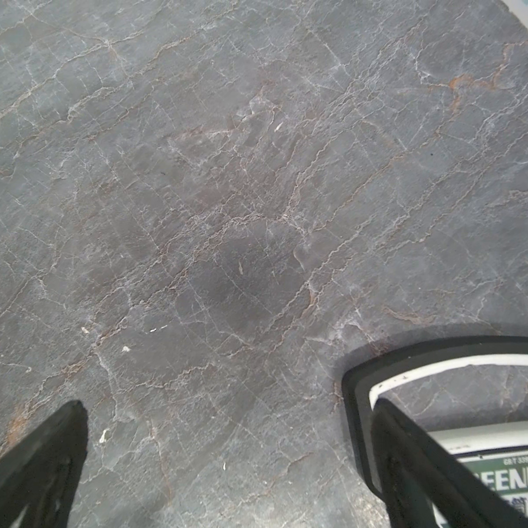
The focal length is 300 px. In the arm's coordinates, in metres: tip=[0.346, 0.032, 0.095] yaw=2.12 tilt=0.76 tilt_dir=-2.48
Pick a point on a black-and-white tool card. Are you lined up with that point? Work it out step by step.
Black-and-white tool card: at (477, 366)
Going straight down, the gripper lands at: (240, 386)
Gap right in the image ≈ 0.134 m
Gap up in the image ≈ 0.010 m
Image right, in the arm's axes = (cos(yaw), sin(yaw)) = (cos(2.12), sin(2.12)) = (-0.522, 0.853)
Image up, in the arm's axes = (-sin(yaw), cos(yaw)) = (-0.853, -0.522)
Move = gap right × image right + gap up × image up = 0.134 × (-0.522, 0.853) + 0.010 × (-0.853, -0.522) = (-0.078, 0.109) m
Target = tip + move = (0.346, 0.032) + (-0.078, 0.109) = (0.268, 0.141) m
Length of the move = √((-0.078)² + 0.109²) = 0.134 m
Lined up (within 0.02 m)? 0.134 ≥ 0.02, so no
